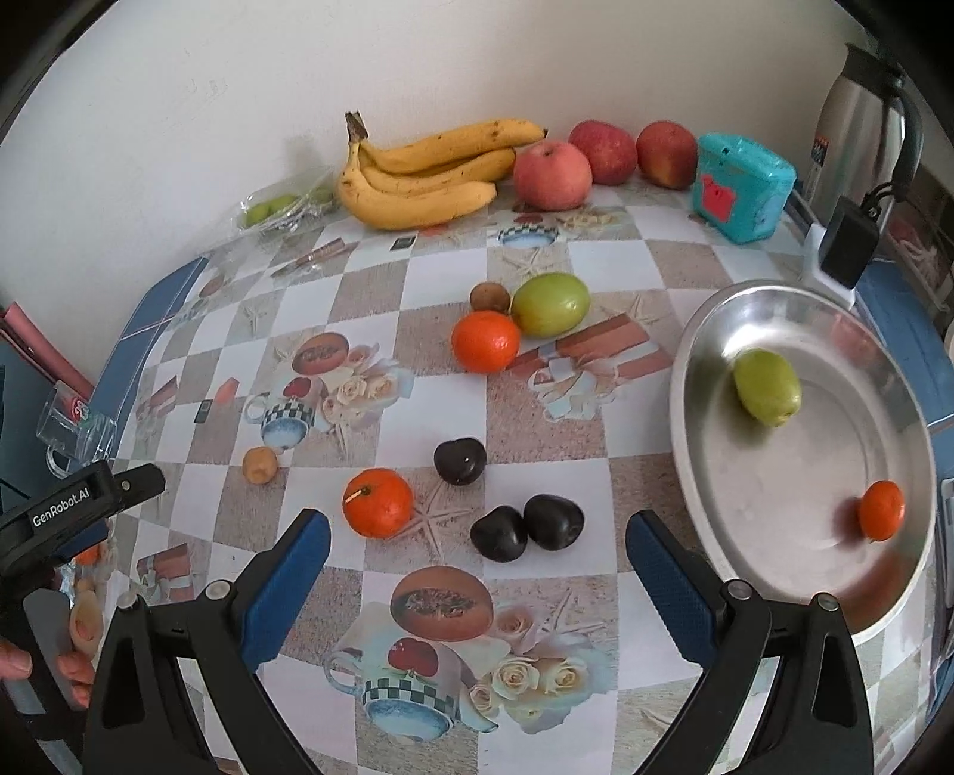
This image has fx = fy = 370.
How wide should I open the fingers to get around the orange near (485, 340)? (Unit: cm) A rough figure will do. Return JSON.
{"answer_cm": 4}

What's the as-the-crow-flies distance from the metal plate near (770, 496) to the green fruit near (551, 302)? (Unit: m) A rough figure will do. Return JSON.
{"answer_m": 0.17}

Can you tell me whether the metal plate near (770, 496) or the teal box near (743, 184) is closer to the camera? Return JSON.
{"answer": "metal plate"}

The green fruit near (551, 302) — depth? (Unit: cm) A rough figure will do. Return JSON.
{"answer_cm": 20}

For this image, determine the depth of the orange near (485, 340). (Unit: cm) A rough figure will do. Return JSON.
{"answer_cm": 20}

